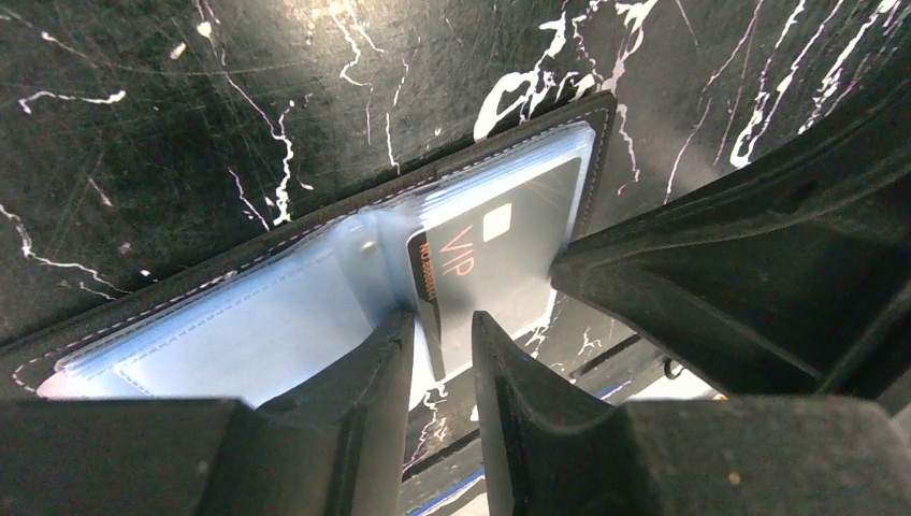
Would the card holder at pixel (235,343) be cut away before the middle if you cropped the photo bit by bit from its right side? no
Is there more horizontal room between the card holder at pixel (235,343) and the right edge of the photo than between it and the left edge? yes
